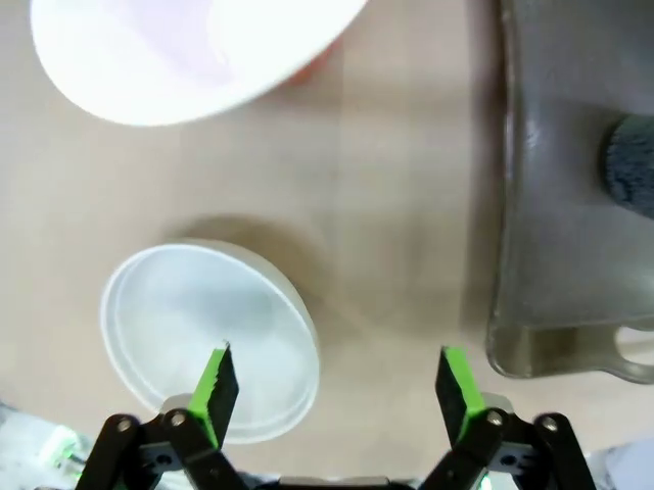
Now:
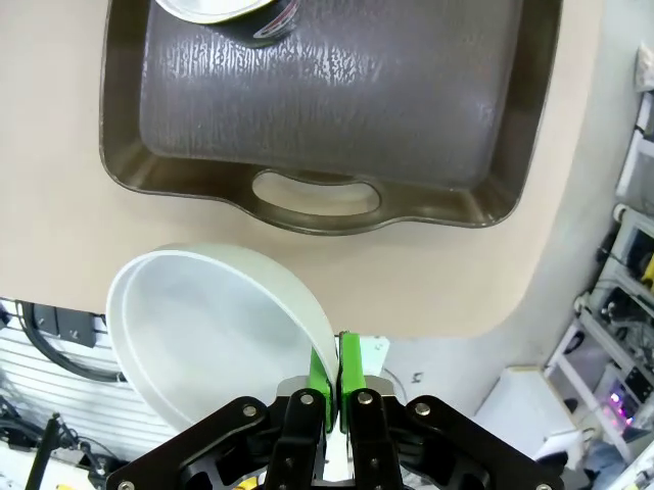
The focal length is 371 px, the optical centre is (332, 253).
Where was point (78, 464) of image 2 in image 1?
out of view
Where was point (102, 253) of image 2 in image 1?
[423, 428]
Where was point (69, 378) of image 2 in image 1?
out of view
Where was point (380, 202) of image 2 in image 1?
out of view
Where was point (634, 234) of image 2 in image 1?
out of view
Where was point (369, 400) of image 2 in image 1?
on the gripper
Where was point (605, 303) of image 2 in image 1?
out of view
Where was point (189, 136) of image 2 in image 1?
[559, 304]
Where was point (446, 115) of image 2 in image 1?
out of view
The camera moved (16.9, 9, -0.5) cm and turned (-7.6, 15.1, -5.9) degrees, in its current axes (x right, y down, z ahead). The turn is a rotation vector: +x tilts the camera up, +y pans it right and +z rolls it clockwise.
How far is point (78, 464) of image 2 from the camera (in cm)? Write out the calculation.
In image 1: out of view, so can't triangulate
Estimated depth ≈ 58.1 cm
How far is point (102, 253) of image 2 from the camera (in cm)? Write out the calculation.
In image 1: (423, 428)
Lens distortion: too large to triangulate
Estimated depth ≈ 25.6 cm
